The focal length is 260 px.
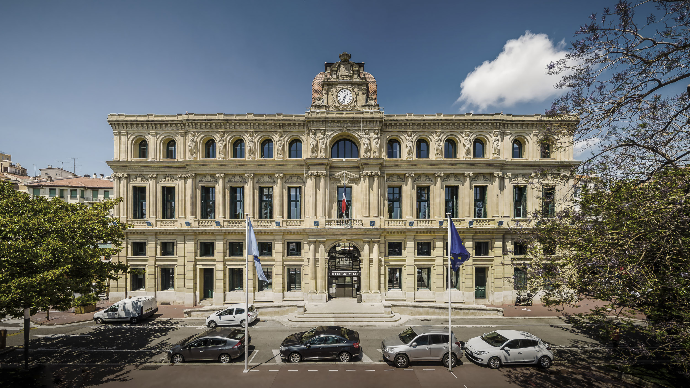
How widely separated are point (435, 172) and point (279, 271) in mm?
20740

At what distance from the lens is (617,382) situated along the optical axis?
48.9 ft

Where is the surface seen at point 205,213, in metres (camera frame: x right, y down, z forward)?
(-16.12, 2.22, 30.38)

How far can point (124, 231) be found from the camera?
2912cm

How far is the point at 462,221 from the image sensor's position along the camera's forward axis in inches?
1169

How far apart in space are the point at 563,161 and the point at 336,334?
98.1 ft

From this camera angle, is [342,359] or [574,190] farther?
[342,359]

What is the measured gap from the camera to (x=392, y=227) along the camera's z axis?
95.7 ft

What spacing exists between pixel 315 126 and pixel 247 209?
480 inches

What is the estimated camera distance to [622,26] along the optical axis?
9.46 m

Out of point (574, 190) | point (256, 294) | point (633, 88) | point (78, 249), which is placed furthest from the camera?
point (256, 294)

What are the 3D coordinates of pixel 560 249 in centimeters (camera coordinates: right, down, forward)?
(1346, 348, 1641)

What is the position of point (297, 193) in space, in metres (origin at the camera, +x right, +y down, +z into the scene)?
(-5.46, -0.08, 30.44)

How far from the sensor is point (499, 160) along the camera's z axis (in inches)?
1150

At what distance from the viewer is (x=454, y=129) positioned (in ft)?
99.7

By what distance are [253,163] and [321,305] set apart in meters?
17.2

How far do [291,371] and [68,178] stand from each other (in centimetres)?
6082

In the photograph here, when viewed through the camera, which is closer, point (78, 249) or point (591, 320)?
point (591, 320)

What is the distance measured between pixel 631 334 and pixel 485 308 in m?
10.7

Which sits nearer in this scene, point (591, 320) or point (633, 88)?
point (633, 88)

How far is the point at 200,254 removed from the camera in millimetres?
29875

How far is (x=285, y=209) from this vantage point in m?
30.0

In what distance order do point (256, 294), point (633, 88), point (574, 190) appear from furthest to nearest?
point (256, 294), point (574, 190), point (633, 88)
